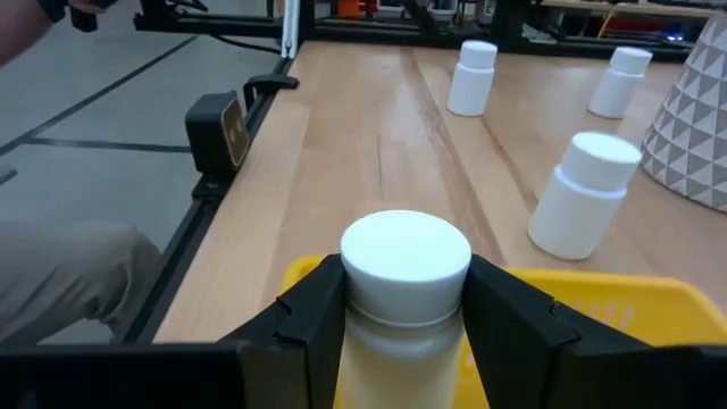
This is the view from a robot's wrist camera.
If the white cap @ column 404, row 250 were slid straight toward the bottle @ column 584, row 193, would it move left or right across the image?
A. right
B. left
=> A
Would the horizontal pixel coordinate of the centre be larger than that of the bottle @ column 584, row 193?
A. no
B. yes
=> A
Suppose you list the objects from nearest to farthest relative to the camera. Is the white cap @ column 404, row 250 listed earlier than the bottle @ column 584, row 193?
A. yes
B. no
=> A
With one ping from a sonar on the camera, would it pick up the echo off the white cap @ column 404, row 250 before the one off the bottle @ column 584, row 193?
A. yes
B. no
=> A
